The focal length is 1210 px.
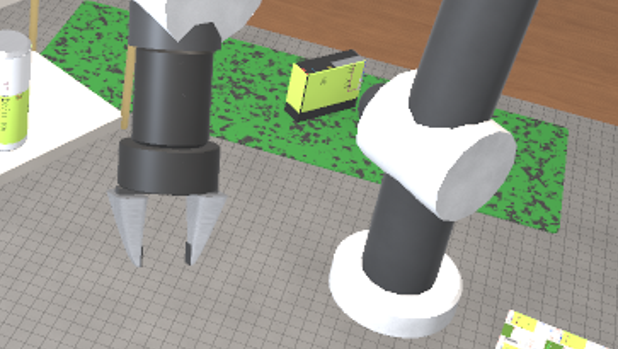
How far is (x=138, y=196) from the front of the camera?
0.978m

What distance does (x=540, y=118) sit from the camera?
1611mm

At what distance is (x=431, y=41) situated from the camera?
3.642ft

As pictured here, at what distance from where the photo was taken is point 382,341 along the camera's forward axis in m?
1.239

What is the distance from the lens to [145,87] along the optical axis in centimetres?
96.2
